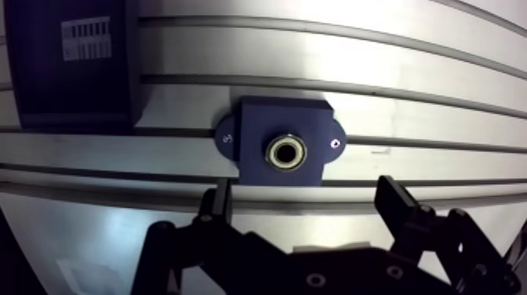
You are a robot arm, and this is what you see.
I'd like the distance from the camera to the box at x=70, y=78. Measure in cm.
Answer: About 23.1cm.
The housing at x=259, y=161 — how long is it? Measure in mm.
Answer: About 118mm.
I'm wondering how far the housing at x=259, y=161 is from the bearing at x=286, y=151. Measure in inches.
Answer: About 1.0in.
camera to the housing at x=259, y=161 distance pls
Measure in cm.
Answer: About 25.5cm.
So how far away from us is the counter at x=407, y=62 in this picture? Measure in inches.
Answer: About 9.5in.
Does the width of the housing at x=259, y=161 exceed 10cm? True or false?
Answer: False.
